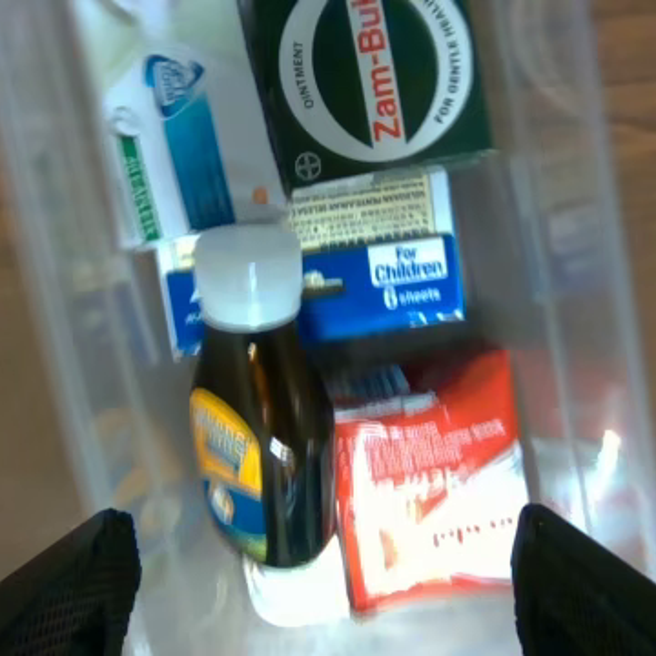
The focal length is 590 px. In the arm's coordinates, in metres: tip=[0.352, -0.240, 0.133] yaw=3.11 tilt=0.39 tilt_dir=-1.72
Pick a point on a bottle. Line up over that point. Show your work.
Bottle: pixel (259, 403)
Where the gripper would land: (294, 426)
Error right in the image ≈ -0.010 m
Error up in the image ≈ 0.007 m
Image right, in the arm's axes = (cos(yaw), sin(yaw)) = (cos(3.11), sin(3.11)) = (-1.000, 0.032)
Image up, in the arm's axes = (-sin(yaw), cos(yaw)) = (-0.032, -1.000)
Move = error right * image right + error up * image up = -0.010 * (-1.000, 0.032) + 0.007 * (-0.032, -1.000) = (0.010, -0.007) m
Goal = tip + move = (0.352, -0.240) + (0.010, -0.007) = (0.362, -0.247) m
Distance to move = sqrt(0.010^2 + (-0.007)^2) = 0.012 m
Lined up before the move (within 0.02 m)? 0.012 < 0.02, so yes
